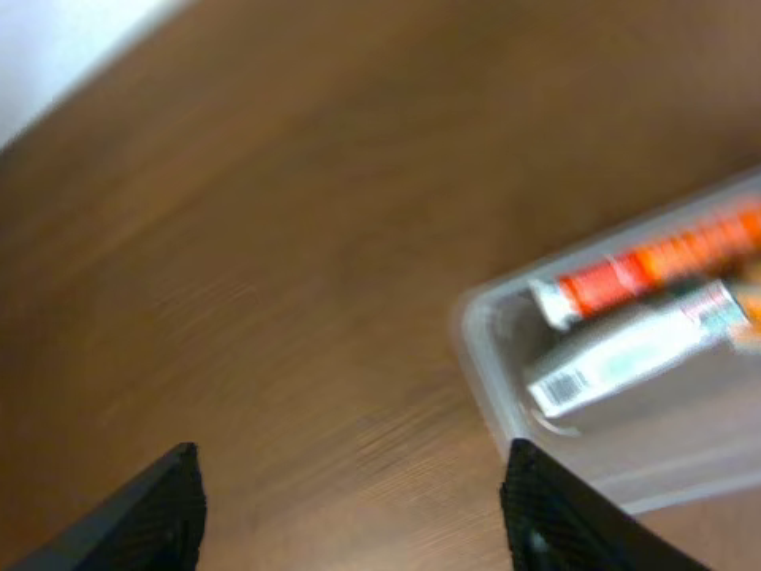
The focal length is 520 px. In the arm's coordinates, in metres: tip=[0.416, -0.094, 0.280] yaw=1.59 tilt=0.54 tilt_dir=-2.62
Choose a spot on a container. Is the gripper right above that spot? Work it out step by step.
Container: at (742, 421)
Going straight down, the gripper lands at: (468, 339)
Error right in the image ≈ 0.174 m
Error up in the image ≈ -0.046 m
Image right, in the arm's axes = (cos(yaw), sin(yaw)) = (cos(1.59), sin(1.59)) = (-0.019, 1.000)
Image up, in the arm's axes = (-sin(yaw), cos(yaw)) = (-1.000, -0.019)
Move = error right × image right + error up × image up = 0.174 × (-0.019, 1.000) + (-0.046) × (-1.000, -0.019) = (0.043, 0.175) m
New position = tip + move = (0.416, -0.094) + (0.043, 0.175) = (0.459, 0.081) m
Length of the move = √(0.043² + 0.175²) = 0.180 m
Lined up (within 0.02 m)? 0.180 ≥ 0.02, so no
